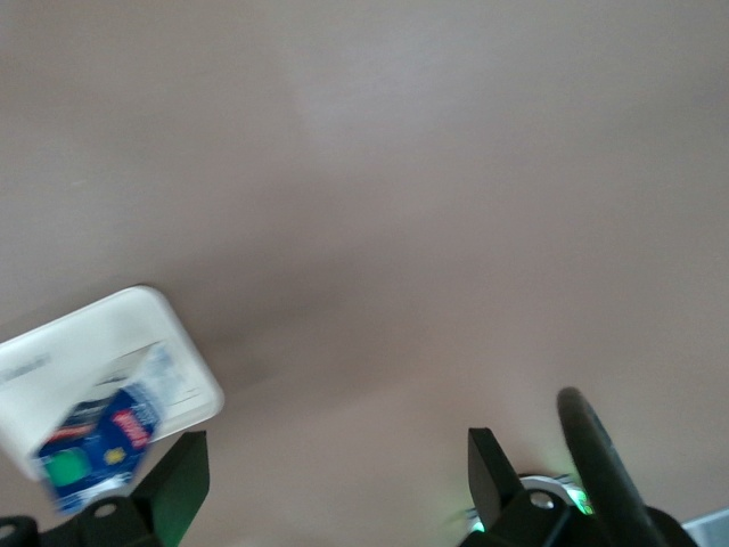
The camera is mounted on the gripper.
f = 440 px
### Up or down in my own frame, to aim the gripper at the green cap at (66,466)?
down

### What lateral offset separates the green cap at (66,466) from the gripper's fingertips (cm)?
27.0 cm to the left

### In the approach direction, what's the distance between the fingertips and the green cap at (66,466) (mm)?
235 mm

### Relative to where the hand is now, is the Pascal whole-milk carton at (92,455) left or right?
left

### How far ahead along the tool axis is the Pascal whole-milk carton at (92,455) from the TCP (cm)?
24.4 cm

